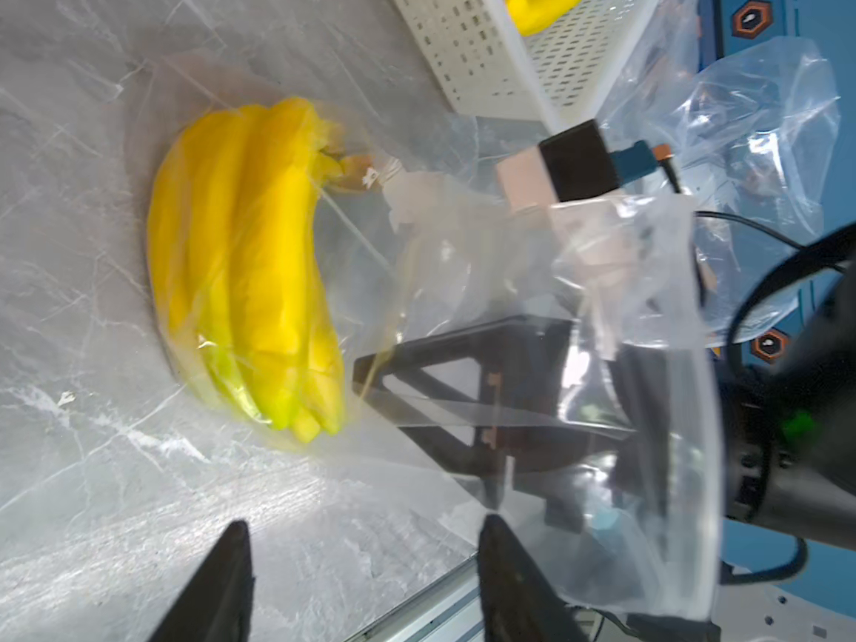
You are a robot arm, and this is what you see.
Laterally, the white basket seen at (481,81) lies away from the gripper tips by 8.4 centimeters to the right.
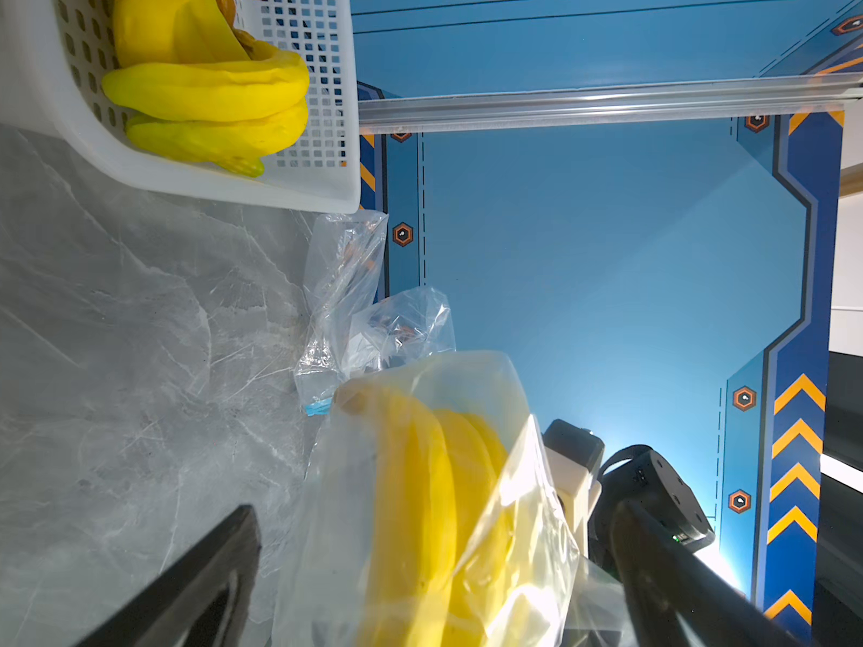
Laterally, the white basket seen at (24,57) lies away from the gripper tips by 13.1 centimeters to the left.
